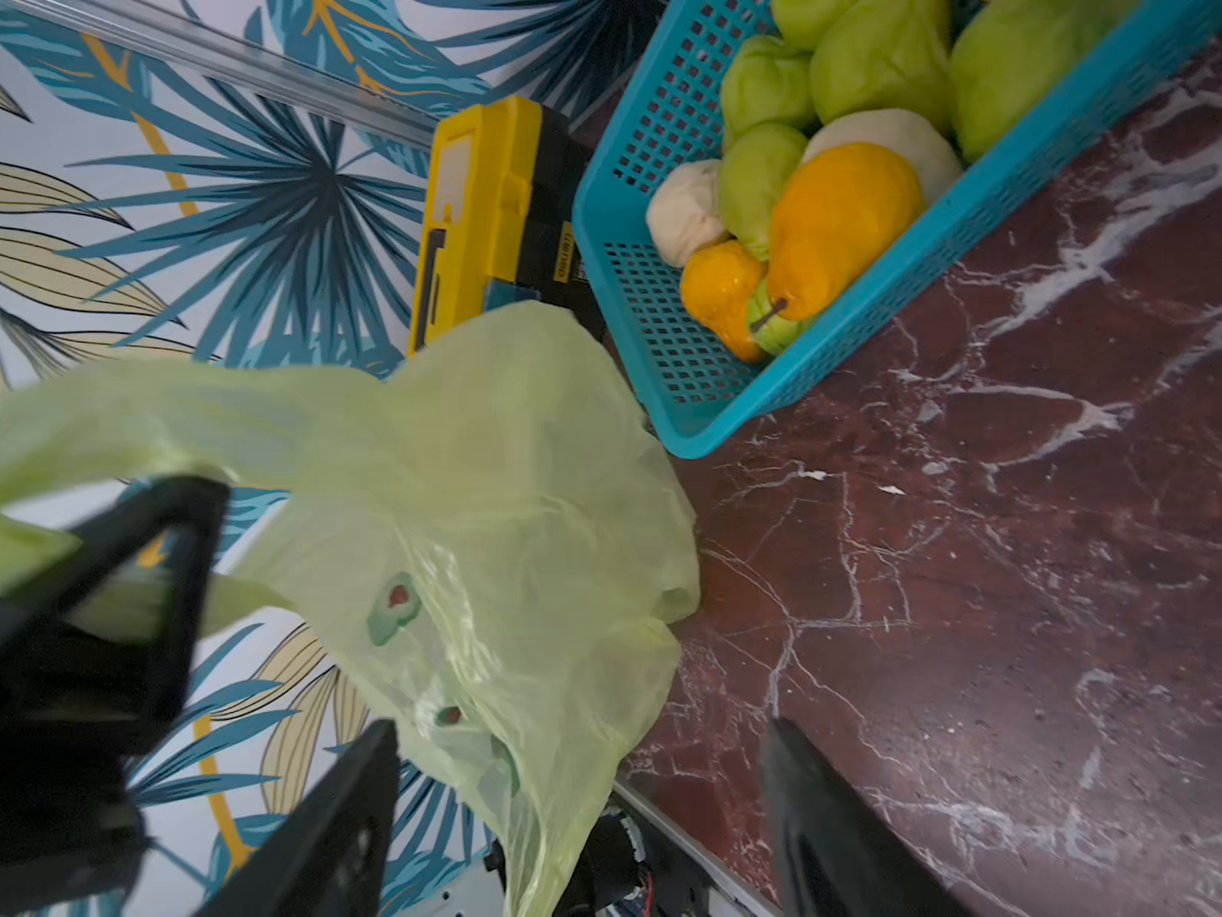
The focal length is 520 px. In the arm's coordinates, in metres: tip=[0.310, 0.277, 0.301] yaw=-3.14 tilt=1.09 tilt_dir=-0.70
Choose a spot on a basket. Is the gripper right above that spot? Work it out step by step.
Basket: at (703, 393)
Spot straight below the gripper: (1059, 615)
Error right in the picture: about -0.168 m
Error up in the picture: about 0.131 m
Picture right, in the arm's axes = (cos(yaw), sin(yaw)) = (cos(-3.14), sin(-3.14)) = (-1.000, -0.002)
Picture up, in the arm's axes = (-sin(yaw), cos(yaw)) = (0.002, -1.000)
Move = error right * picture right + error up * picture up = -0.168 * (-1.000, -0.002) + 0.131 * (0.002, -1.000) = (0.168, -0.131) m
New position = tip + move = (0.310, 0.277) + (0.168, -0.131) = (0.478, 0.146) m
Length of the move = sqrt(0.168^2 + (-0.131)^2) = 0.213 m
Lined up (within 0.02 m)? 0.213 >= 0.02, so no
